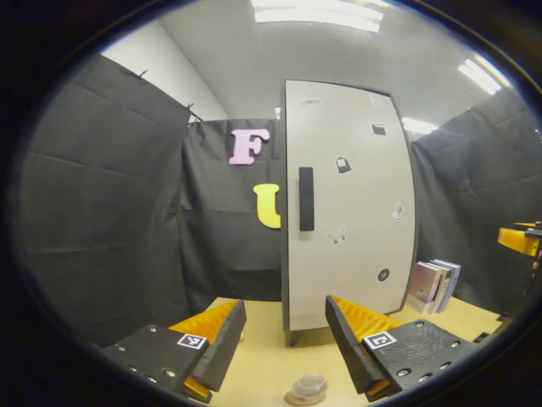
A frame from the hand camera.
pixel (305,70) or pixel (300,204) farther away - Pixel (305,70)
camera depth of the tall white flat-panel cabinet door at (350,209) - 42.4 centimeters
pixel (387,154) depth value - 43.5 centimeters
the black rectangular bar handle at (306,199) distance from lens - 40.6 centimeters
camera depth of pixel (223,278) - 97.8 centimeters
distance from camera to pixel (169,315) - 71.8 centimeters
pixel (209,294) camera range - 96.4 centimeters
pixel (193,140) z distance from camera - 123.9 centimeters
